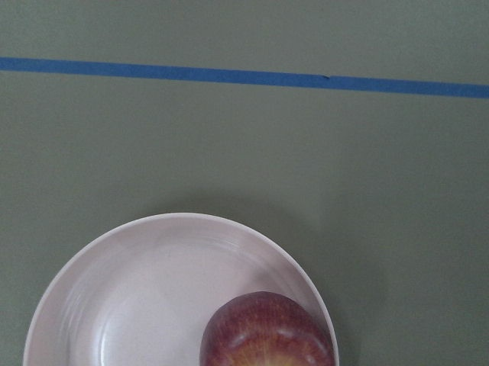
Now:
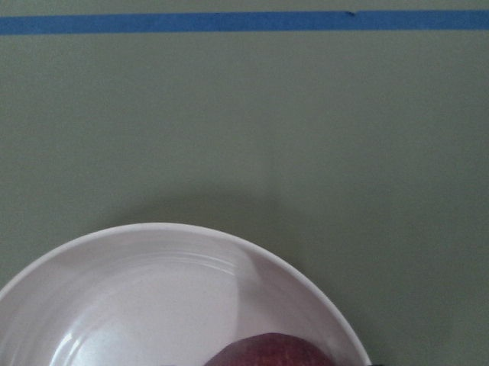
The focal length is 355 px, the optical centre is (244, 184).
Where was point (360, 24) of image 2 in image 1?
[332, 84]
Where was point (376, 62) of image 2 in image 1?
[342, 112]
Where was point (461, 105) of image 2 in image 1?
[399, 144]
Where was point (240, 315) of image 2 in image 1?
[239, 283]
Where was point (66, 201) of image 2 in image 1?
[117, 197]
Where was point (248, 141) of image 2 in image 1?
[251, 161]
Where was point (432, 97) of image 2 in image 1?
[379, 138]
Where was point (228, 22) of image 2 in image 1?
[241, 77]
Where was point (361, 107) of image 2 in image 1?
[330, 142]
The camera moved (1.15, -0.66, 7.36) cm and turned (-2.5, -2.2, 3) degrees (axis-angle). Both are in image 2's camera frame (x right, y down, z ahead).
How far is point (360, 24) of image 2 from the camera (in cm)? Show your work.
In image 1: (332, 84)
Lens distortion: small
Without the rotation = (332, 84) rotated by (2.5, 2.2, -3) degrees = (342, 61)
Disparity in y = 61 − 24 = 37 px
Pixels from centre = 61 − 184 = -123 px
Depth = (focal length × move down − pixels from centre × move ahead) / disparity = (355 × (-0.66) − (-123) × 7.36) / 37 = (-234.3 − (-905.28)) / 37 = 670.98 / 37 = 18.1 cm
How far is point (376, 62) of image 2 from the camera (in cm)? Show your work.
In image 1: (342, 112)
Lens distortion: small
Without the rotation = (342, 112) rotated by (2.5, 2.2, -3) degrees = (354, 89)
Disparity in y = 89 − 62 = 27 px
Pixels from centre = 89 − 184 = -95 px
Depth = (focal length × move down − pixels from centre × move ahead) / disparity = (355 × (-0.66) − (-95) × 7.36) / 27 = (-234.3 − (-699.2)) / 27 = 464.9 / 27 = 17.2 cm
